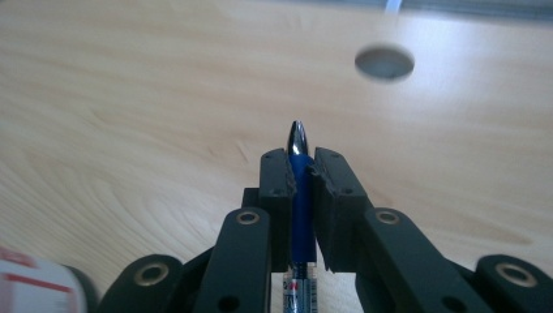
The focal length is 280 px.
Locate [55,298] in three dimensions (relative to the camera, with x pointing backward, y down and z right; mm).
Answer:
(-147, 74, -115)

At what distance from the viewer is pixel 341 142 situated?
0.204 metres

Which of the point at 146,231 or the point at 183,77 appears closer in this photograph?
the point at 146,231

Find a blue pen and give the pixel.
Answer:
(299, 181)

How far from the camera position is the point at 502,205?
0.546ft

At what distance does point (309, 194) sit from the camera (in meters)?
0.102

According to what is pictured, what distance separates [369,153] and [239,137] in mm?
96

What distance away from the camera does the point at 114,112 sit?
247mm

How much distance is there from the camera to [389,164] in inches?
7.47

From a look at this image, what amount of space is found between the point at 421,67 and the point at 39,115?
13.48 inches

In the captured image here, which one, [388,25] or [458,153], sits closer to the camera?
[458,153]

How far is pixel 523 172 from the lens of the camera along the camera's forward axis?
177mm

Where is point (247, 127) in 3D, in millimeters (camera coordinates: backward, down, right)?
(-222, -23, -23)

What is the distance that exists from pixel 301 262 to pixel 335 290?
0.068 m

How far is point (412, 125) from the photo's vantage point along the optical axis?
20.6 centimetres

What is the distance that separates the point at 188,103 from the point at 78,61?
15.5cm

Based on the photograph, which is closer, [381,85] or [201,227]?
[201,227]

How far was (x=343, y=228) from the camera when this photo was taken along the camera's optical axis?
77 millimetres
